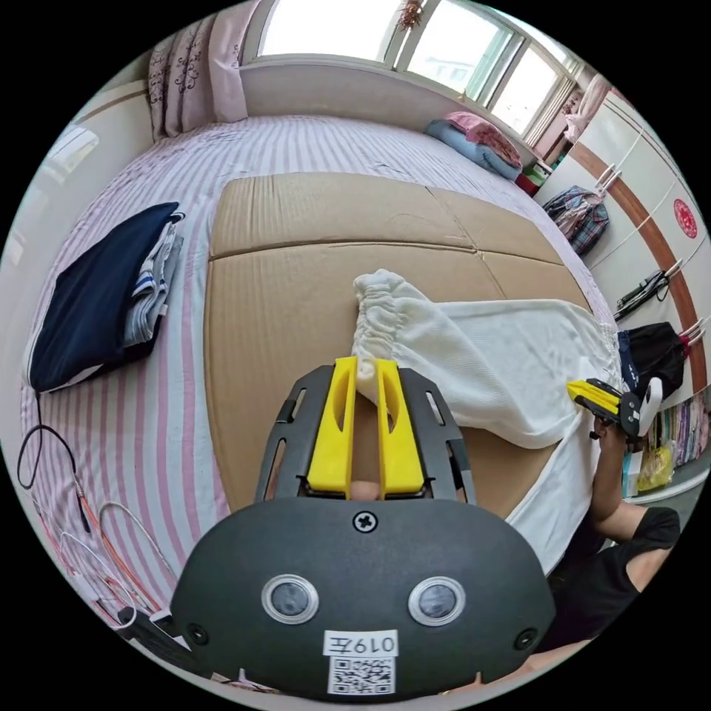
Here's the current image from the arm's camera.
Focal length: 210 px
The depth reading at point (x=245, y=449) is 17.2 centimeters.
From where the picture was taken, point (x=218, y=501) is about 15.3 centimeters away.
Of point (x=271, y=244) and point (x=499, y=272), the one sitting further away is point (x=499, y=272).
